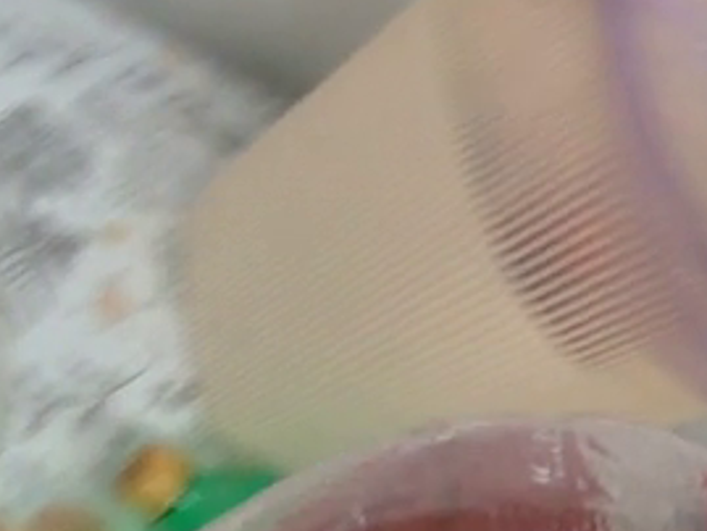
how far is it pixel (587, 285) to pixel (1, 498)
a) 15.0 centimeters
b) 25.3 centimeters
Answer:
b
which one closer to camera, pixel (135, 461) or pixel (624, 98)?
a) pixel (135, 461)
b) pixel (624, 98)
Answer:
b
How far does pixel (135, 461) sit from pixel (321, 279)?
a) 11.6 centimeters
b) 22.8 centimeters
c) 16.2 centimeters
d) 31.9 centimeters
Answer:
a
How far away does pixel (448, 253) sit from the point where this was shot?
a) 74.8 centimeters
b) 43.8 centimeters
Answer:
b
